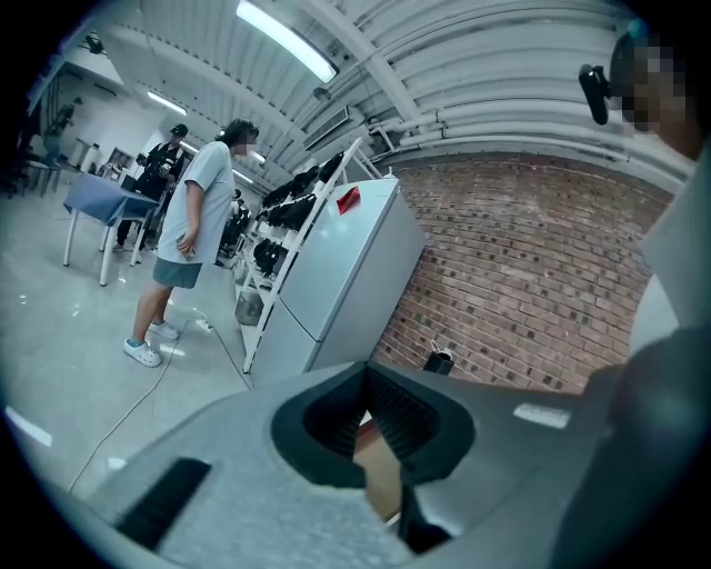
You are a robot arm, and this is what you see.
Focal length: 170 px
**I'd like the distance from the camera to point (228, 288). Answer in centimeters. No need to be exact. Say it as you would aloud.**
two hundred twenty centimetres

**Which is further into the scene, point (244, 365) or point (296, 157)?**
point (296, 157)

**depth of point (310, 366)
Answer in centimeters. No need to be exact. Say it as you would aloud.**
seventy-four centimetres

**In this picture, how far from the camera is point (344, 212) (centimeters)? No need to be exact. Say it as you would aloud.**
eighty-eight centimetres

